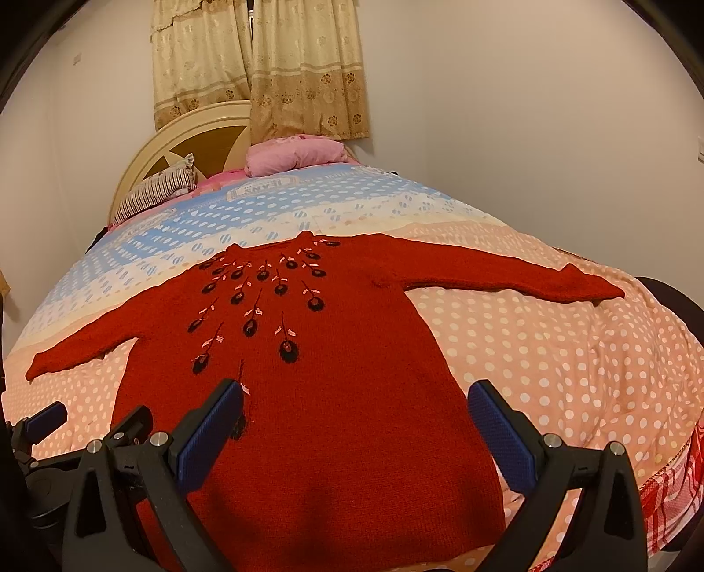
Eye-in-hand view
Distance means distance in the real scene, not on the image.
> dist the spot at (272,181) to the spot at (515,328)? Roughly is fine. Tell me briefly.
My estimate is 46in.
> What's nearer the camera in this picture, the spot at (352,184) or the spot at (515,328)? Tell me briefly.
The spot at (515,328) is nearer.
> how far between the spot at (214,142) and the spot at (352,184)
Roughly is fine. Tell me briefly.
Roughly 52in.
> What's the camera's distance to the spot at (493,371)? Roughly is fine. Tell me briefly.
Somewhere near 9in.
